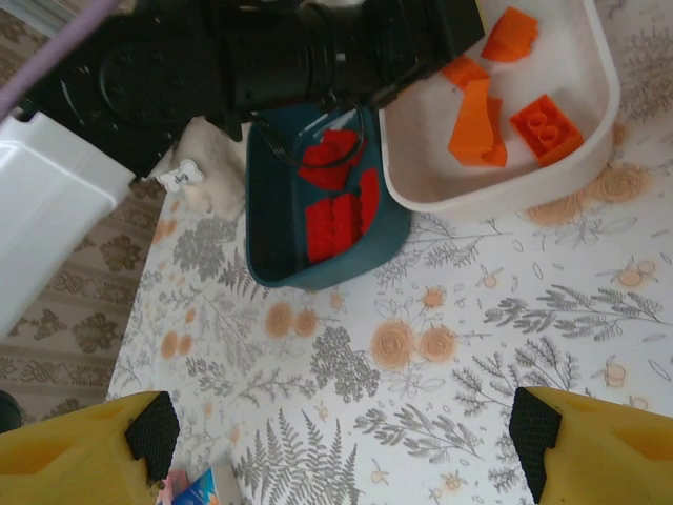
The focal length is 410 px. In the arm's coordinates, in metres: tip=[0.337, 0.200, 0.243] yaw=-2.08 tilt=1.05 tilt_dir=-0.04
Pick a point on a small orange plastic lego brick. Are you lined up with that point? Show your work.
Small orange plastic lego brick: pixel (552, 137)
Going straight down, the gripper lands at: (569, 428)
Offset right in the image ≈ 0.041 m, ignoring height (the point only appears left of the landing spot because of the viewpoint)
Offset up in the image ≈ 0.193 m
Image right, in the arm's axes = (cos(yaw), sin(yaw)) = (cos(-2.08), sin(-2.08)) = (-0.487, -0.873)
Image up, in the arm's axes = (-sin(yaw), cos(yaw)) = (0.873, -0.487)
Move = offset right × image right + offset up × image up = 0.041 × (-0.487, -0.873) + 0.193 × (0.873, -0.487) = (0.149, -0.130) m
Goal = tip + move = (0.337, 0.200) + (0.149, -0.130) = (0.486, 0.070) m
Length of the move = √(0.149² + (-0.130)²) = 0.198 m
Lined up (within 0.02 m)? 0.198 ≥ 0.02, so no
